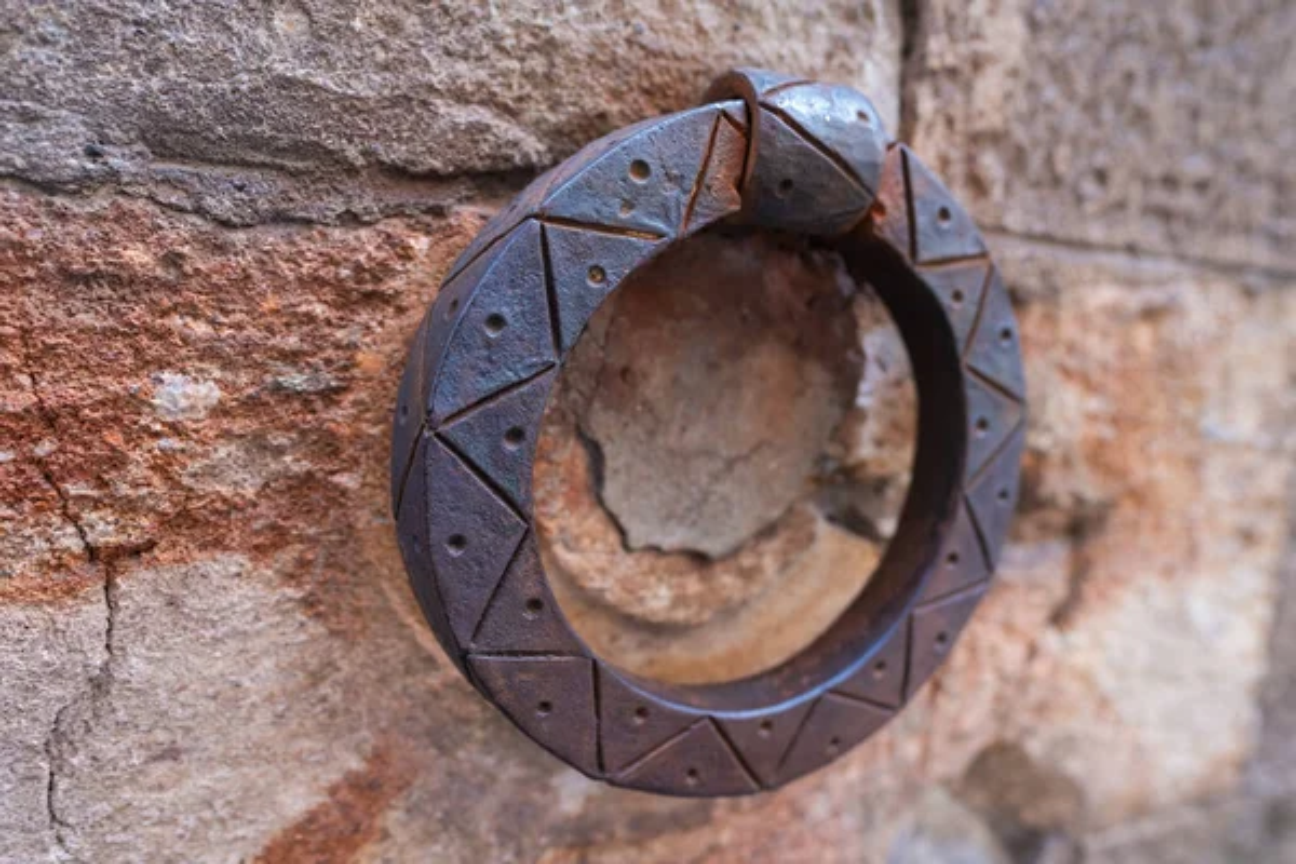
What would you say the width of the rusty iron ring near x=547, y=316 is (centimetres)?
roughly 14.5 cm

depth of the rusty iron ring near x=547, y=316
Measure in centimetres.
roughly 23.3 cm

